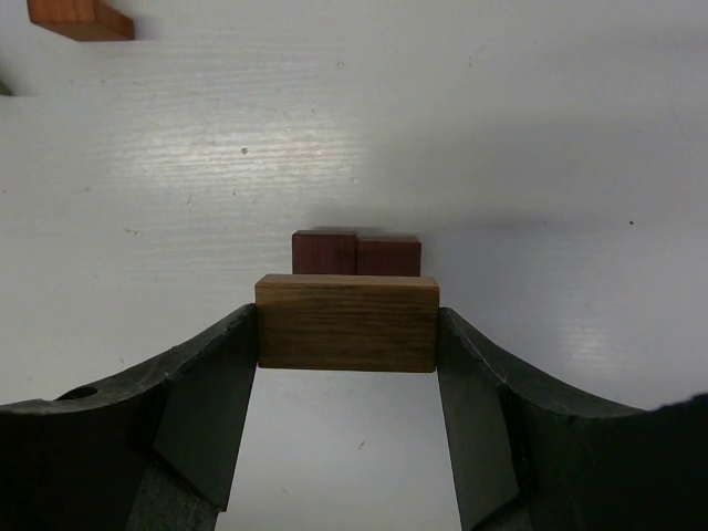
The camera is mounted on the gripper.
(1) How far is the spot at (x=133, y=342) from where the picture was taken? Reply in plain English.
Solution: The range from the camera to the spot at (x=133, y=342) is 24.8cm.
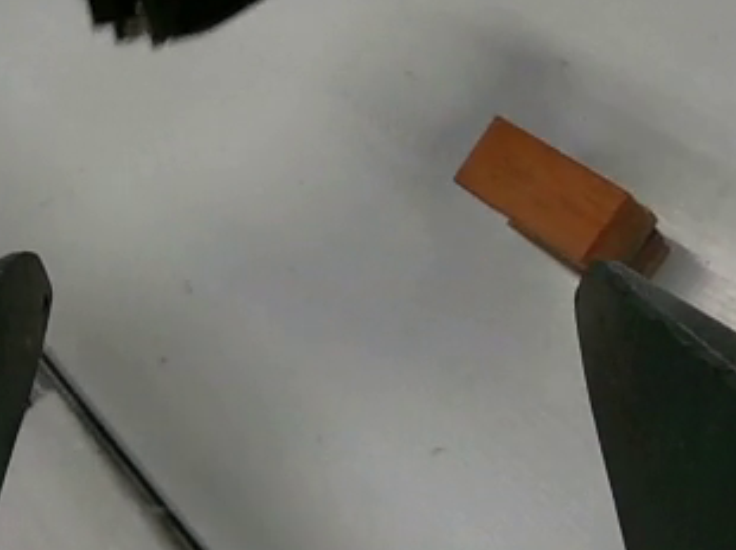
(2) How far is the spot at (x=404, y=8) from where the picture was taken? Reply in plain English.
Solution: The range from the camera to the spot at (x=404, y=8) is 46.2cm.
